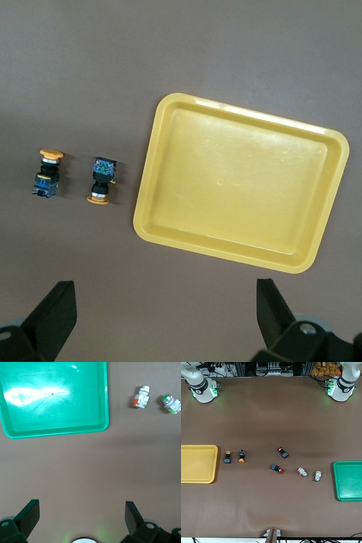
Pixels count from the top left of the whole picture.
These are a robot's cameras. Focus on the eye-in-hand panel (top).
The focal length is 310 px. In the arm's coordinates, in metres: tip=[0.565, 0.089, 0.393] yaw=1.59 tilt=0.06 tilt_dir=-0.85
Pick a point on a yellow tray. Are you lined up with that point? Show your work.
Yellow tray: pixel (240, 179)
Going straight down, the gripper lands at: (187, 171)
Gap right in the picture ~ 0.095 m
Gap up in the picture ~ -0.015 m
Picture right, in the arm's axes = (cos(yaw), sin(yaw)) = (cos(1.59), sin(1.59)) = (-0.019, 1.000)
Picture up, in the arm's axes = (-sin(yaw), cos(yaw)) = (-1.000, -0.019)
Move = gap right * picture right + gap up * picture up = 0.095 * (-0.019, 1.000) + (-0.015) * (-1.000, -0.019) = (0.013, 0.095) m
Goal = tip + move = (0.565, 0.089) + (0.013, 0.095) = (0.578, 0.184) m
Distance to move = sqrt(0.013**2 + 0.095**2) = 0.096 m
Lined up (within 0.02 m)? 0.096 >= 0.02, so no
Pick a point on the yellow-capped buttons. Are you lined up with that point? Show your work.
Yellow-capped buttons: pixel (50, 174)
Going straight down, the gripper lands at: (187, 171)
Gap right in the picture ~ -0.239 m
Gap up in the picture ~ 0.003 m
Picture right, in the arm's axes = (cos(yaw), sin(yaw)) = (cos(1.59), sin(1.59)) = (-0.019, 1.000)
Picture up, in the arm's axes = (-sin(yaw), cos(yaw)) = (-1.000, -0.019)
Move = gap right * picture right + gap up * picture up = -0.239 * (-0.019, 1.000) + 0.003 * (-1.000, -0.019) = (0.002, -0.239) m
Goal = tip + move = (0.565, 0.089) + (0.002, -0.239) = (0.567, -0.150) m
Distance to move = sqrt(0.002**2 + (-0.239)**2) = 0.239 m
Lined up (within 0.02 m)? 0.239 >= 0.02, so no
